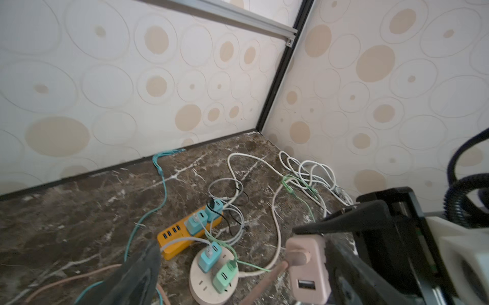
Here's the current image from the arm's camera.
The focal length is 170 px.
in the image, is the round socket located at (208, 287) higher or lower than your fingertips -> Lower
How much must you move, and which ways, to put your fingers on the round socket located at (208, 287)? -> 63 mm to the left, 280 mm down, 126 mm forward
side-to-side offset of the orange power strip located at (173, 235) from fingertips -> 149 mm to the left
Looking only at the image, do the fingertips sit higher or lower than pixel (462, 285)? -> Higher
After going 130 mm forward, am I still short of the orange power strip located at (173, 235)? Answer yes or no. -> Yes
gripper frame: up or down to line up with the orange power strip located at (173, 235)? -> Down
